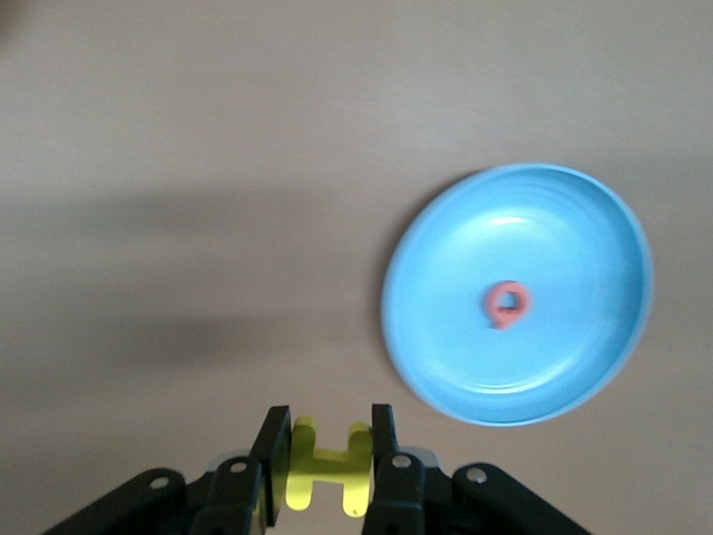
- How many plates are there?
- There is one plate.
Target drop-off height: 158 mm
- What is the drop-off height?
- 158 mm
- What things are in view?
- A blue plate with a small pink ring-shaped piece on it, and a yellow H-shaped piece held by a black gripper.
- Camera distance of the surface at (354, 437)? Round it.
- The depth of the surface at (354, 437) is 6 in.
- From the camera, how far is the surface at (529, 372)? Round it.
- Relative to the camera, the surface at (529, 372) sits at a depth of 13 in.
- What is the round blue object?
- A plate.
